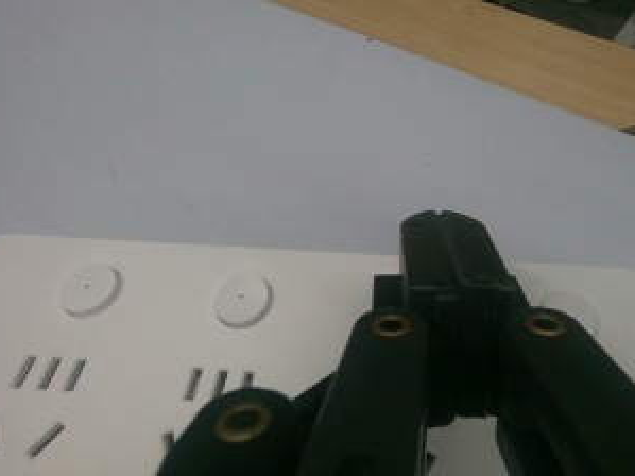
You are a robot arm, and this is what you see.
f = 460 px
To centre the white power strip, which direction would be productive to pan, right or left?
left
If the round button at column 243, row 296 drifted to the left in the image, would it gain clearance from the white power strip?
no
